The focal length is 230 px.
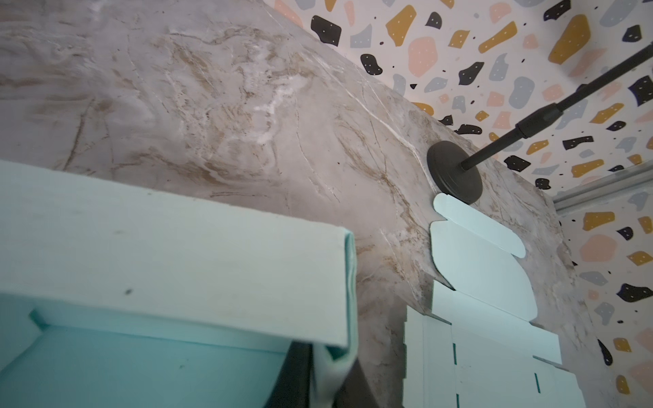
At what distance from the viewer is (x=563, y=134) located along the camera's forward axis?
1.491ft

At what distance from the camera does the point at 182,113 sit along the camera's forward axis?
240 mm

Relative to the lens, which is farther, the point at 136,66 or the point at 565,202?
the point at 565,202

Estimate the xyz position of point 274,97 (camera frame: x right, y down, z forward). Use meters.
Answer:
(-0.061, -0.128, 0.302)

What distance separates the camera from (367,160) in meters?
0.329

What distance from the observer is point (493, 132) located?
1.588 feet

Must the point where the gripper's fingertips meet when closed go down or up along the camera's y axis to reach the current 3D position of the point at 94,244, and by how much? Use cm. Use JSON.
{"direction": "up", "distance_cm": 3.9}

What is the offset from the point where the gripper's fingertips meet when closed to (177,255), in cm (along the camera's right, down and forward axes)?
(-3.9, -3.6, -3.1)

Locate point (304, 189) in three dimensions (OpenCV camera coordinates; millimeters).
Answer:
(-19, -12, 266)

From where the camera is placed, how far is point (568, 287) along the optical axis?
16.55 inches

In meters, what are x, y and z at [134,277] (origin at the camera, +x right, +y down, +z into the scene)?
(-0.048, 0.019, 0.059)

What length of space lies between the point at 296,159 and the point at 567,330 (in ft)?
1.628

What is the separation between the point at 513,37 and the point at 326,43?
0.990 ft

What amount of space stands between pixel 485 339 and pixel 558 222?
0.402 m

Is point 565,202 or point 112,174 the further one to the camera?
point 565,202

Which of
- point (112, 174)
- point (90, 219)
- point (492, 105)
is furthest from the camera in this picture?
point (492, 105)

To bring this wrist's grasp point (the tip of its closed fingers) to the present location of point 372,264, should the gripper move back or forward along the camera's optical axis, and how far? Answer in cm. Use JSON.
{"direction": "forward", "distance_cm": 17.0}

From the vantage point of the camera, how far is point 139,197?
0.070 meters

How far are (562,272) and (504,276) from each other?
0.191 meters

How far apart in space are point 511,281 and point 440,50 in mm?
372

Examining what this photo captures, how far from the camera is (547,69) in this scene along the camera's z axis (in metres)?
0.381

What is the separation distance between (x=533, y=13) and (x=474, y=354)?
1.476ft

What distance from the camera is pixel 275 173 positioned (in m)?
0.258

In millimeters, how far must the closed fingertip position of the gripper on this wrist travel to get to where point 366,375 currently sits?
164

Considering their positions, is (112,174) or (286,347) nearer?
(286,347)

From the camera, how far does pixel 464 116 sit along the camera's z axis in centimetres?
47.3

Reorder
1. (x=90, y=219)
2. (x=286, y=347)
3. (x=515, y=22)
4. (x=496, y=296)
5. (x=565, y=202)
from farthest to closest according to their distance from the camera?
(x=565, y=202)
(x=515, y=22)
(x=496, y=296)
(x=286, y=347)
(x=90, y=219)
